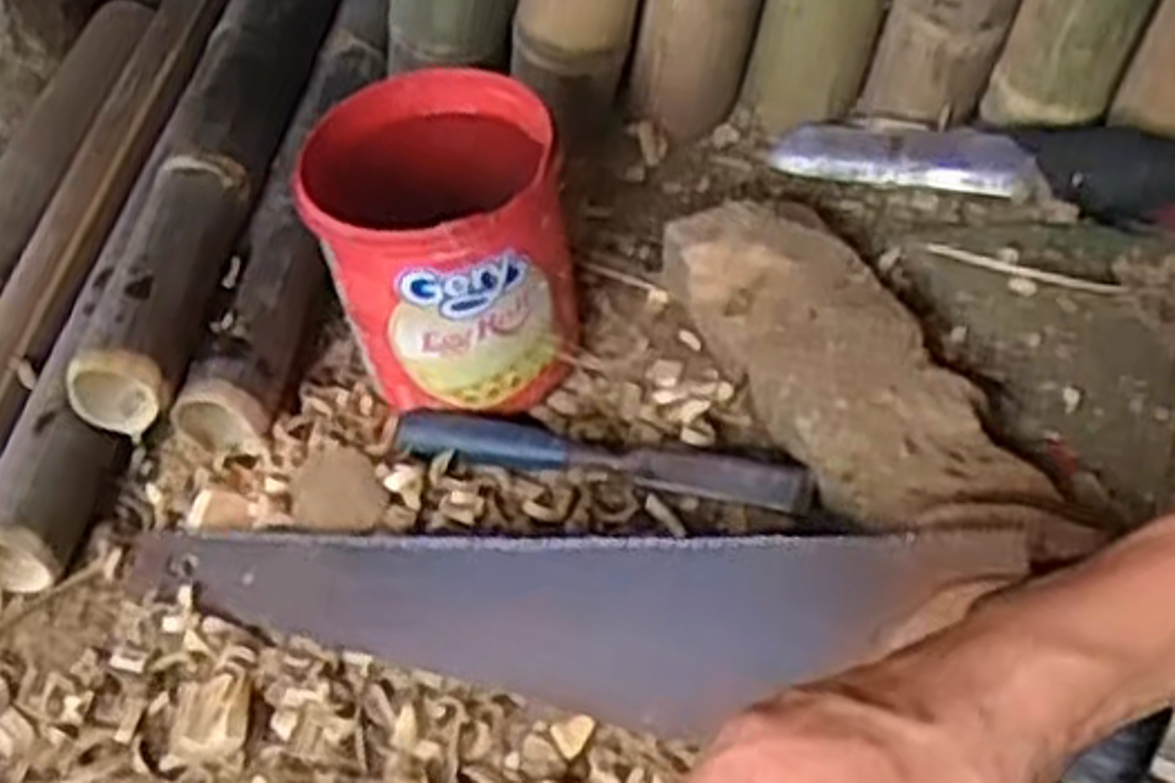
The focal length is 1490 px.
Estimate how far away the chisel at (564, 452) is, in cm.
81.7
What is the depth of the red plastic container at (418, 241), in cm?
85.5
